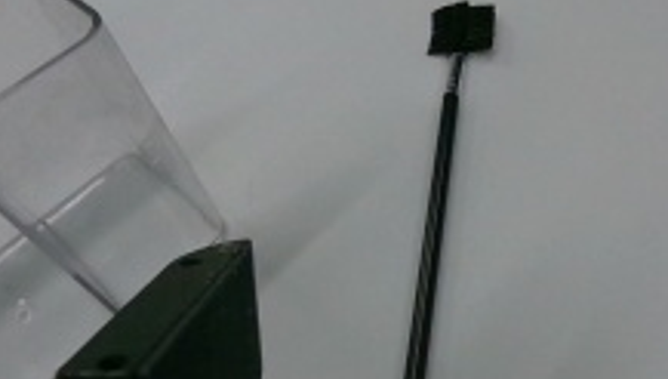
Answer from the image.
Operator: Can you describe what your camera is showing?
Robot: A clear plastic container and a thin black rod with a dark square tip sit on a plain pale surface, with a dark gripper part at the bottom edge.
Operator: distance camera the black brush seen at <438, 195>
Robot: 0.217 m.
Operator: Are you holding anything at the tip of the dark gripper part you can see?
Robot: No, nothing visible
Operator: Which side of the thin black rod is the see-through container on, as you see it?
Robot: To its left
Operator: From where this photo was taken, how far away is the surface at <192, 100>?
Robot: 0.269 m.
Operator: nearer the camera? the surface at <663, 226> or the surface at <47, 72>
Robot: The surface at <47, 72>.
